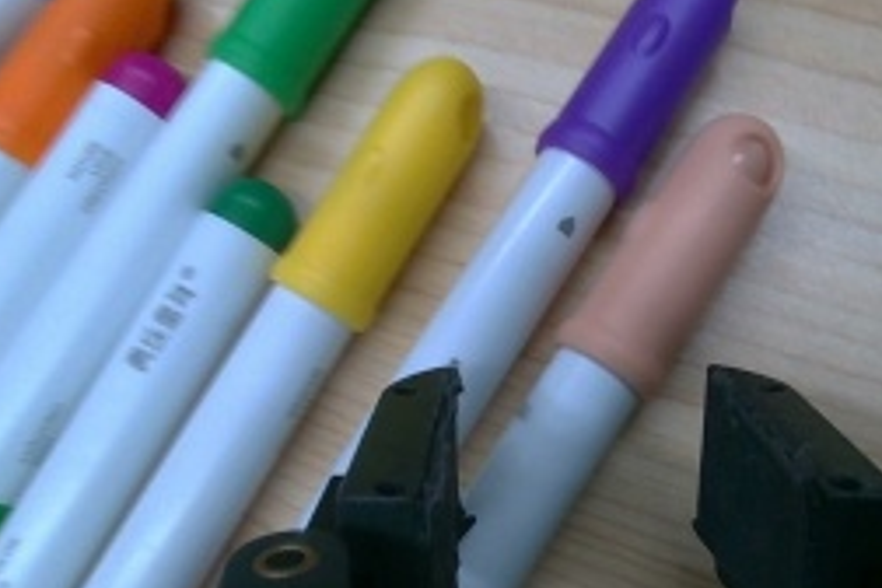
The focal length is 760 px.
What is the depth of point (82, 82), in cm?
13.3
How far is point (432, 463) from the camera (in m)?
0.07
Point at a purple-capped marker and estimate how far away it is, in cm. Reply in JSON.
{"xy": [600, 148], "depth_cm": 12.1}
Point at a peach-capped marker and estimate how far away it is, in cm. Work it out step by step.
Location: (635, 306)
Endpoints: (551, 366), (627, 416)
Span in the image = √((627 - 551)² + (416 - 366)²) = 91 px
Actual span ≈ 1.4 cm
Depth = focal length · actual span / span in the image = 760 · 1.4 / 91 = 11.7 cm
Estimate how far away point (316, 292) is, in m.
0.12
